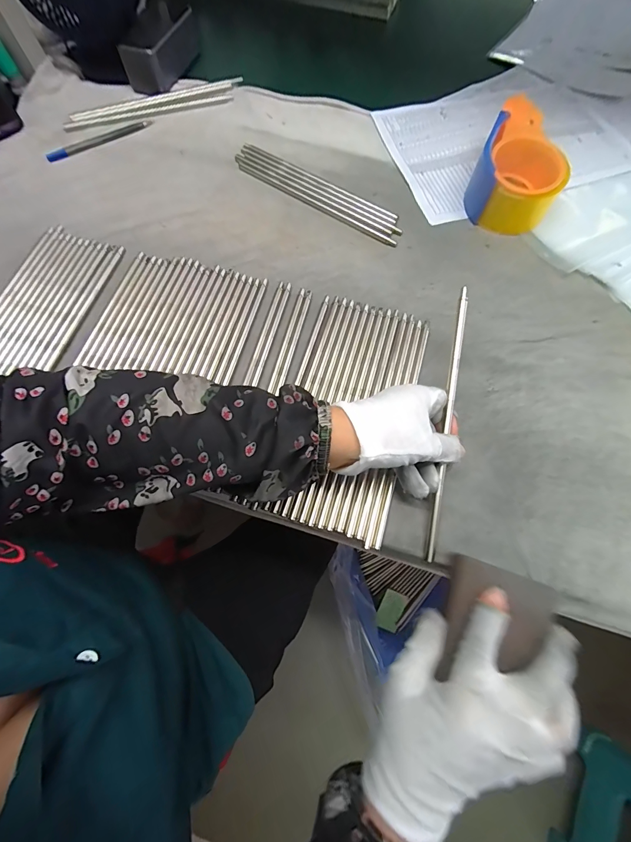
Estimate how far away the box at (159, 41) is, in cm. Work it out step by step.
Opposite edges: (156, 0), (156, 94)
Actual size ≈ 13.3 cm
Apparent size = 94 - 0 = 94 px
Focal length ≈ 350 px
Depth = focal length · actual size / apparent size = 350 · 13.3 / 94 = 49.5 cm
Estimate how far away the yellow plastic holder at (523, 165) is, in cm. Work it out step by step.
Opposite edges: (530, 99), (474, 225)
Actual size ≈ 15.7 cm
Apparent size = √((530 - 474)² + (225 - 99)²) = 138 px
Depth = focal length · actual size / apparent size = 350 · 15.7 / 138 = 39.8 cm
